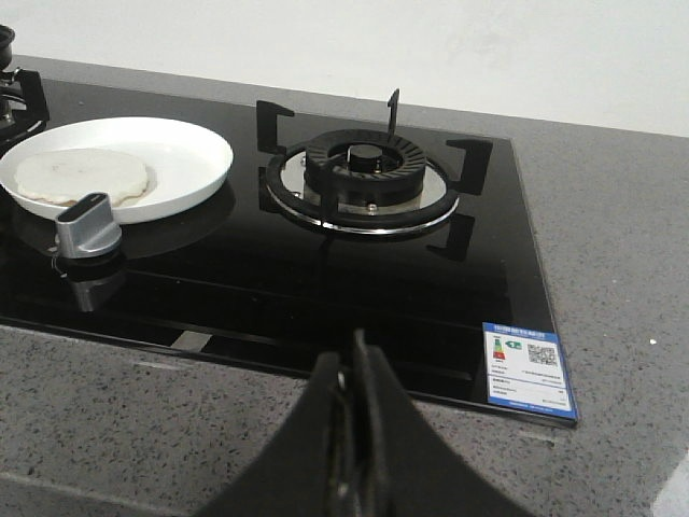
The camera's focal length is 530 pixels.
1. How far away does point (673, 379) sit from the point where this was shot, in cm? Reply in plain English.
The estimated depth of point (673, 379) from the camera is 32.2 cm.
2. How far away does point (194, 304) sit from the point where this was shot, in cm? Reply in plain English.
The estimated depth of point (194, 304) from the camera is 33.9 cm.
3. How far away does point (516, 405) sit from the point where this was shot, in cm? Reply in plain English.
The estimated depth of point (516, 405) from the camera is 28.7 cm.
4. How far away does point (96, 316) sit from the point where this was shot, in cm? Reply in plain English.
The estimated depth of point (96, 316) from the camera is 32.5 cm.
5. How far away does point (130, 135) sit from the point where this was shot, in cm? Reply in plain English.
The estimated depth of point (130, 135) from the camera is 52.5 cm.
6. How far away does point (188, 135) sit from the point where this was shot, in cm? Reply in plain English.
The estimated depth of point (188, 135) from the camera is 51.9 cm.
